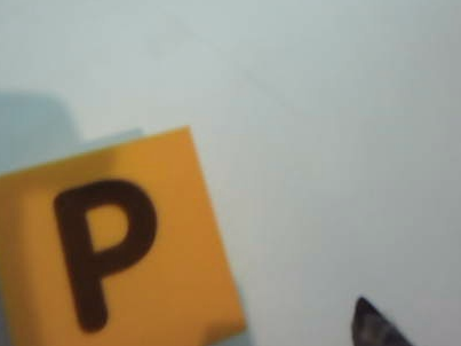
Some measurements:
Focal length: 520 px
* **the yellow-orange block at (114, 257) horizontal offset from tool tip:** Left by 1.1 centimeters.
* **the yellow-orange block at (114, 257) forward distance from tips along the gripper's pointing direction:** 2.1 centimeters.
